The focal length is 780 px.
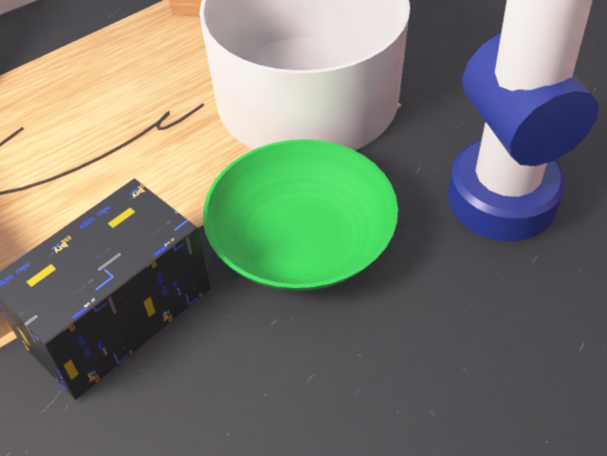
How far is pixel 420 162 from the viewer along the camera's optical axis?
65.0cm

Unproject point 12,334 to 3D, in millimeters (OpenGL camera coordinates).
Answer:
(-206, -76, -552)

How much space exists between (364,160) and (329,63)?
16.1cm

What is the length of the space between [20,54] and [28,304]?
368mm

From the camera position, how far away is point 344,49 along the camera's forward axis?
73.8 cm

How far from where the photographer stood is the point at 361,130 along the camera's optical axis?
25.35 inches

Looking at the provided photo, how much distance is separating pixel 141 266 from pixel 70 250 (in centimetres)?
5.0

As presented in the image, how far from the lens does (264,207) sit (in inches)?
24.27

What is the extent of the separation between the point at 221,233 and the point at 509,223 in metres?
0.21

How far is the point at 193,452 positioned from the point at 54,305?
0.418ft

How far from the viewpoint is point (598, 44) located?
0.74 m

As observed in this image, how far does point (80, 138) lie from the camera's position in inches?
26.68

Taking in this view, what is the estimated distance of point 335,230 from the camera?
60.1cm

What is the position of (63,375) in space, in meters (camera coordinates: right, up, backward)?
(-0.152, -0.093, -0.492)

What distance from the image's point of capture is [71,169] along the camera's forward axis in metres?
0.65

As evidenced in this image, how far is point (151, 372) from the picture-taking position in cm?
53.2

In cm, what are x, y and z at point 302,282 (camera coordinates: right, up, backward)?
(-0.1, -3.9, -56.3)

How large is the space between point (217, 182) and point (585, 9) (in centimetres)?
28.4
